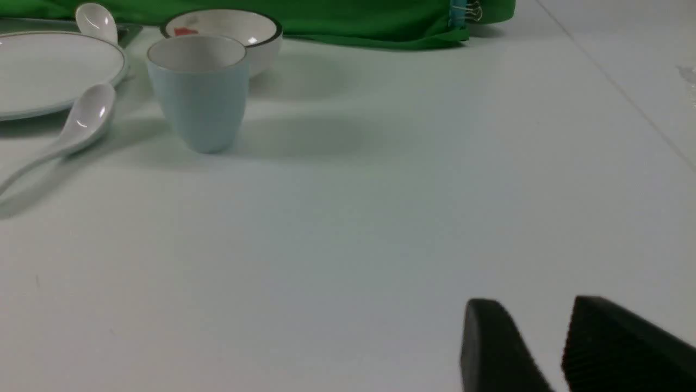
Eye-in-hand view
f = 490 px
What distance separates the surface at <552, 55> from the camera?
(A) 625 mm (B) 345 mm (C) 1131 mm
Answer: (A) 625 mm
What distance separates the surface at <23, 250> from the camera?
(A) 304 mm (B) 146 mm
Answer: (A) 304 mm
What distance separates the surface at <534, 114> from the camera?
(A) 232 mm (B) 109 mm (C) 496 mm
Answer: (C) 496 mm
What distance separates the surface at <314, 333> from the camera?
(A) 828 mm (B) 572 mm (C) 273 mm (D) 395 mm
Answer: (C) 273 mm
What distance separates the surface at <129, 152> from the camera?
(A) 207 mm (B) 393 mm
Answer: (B) 393 mm
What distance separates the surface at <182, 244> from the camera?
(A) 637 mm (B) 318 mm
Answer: (B) 318 mm
